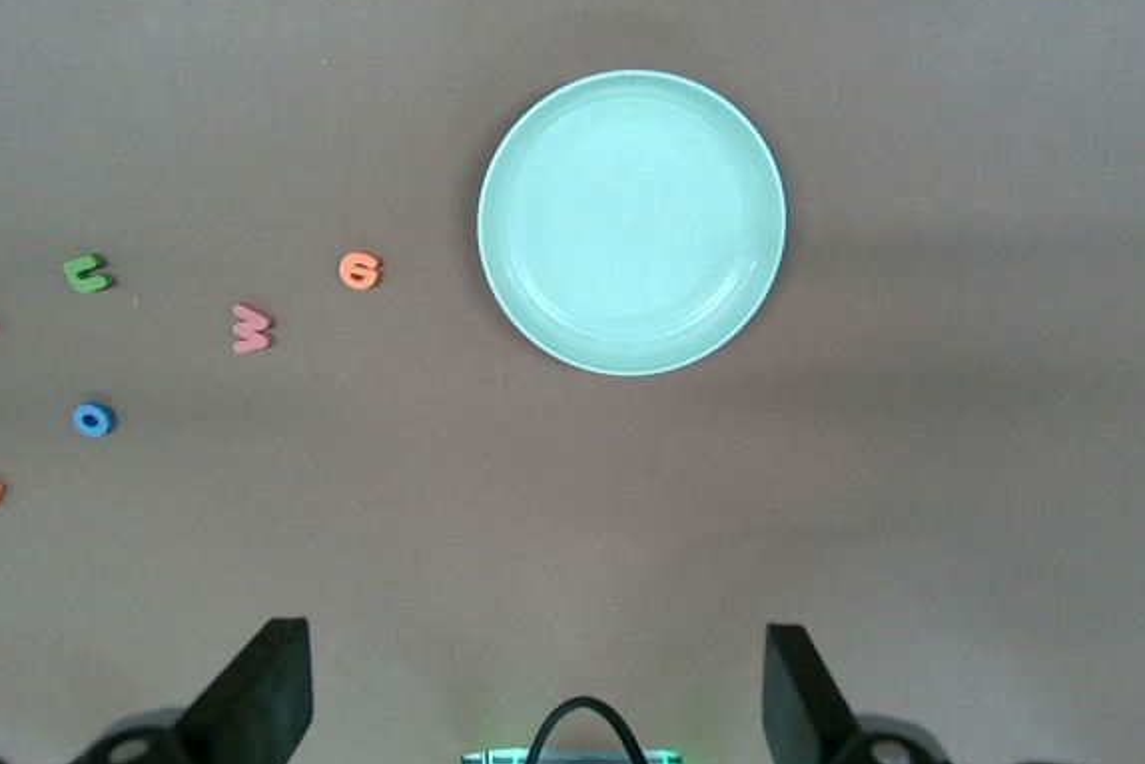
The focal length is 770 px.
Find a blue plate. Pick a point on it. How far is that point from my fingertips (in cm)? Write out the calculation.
Where the fingertips would meet: pixel (544, 641), depth ≈ 16.4 cm
Blue plate: pixel (633, 202), depth ≈ 51.4 cm
Ahead = object depth - fingertip depth = 51.4 - 16.4 = 35.0 cm
Right of the fingertips ≈ 3.6 cm
Down from the fingertips ≈ -16.5 cm
Straight-line distance = √(ahead² + right² + down²) = √(35.0² + 3.6² + (-16.5)²) = 38.9 cm
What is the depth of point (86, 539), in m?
0.60
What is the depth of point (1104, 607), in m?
0.64
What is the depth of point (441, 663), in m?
0.65
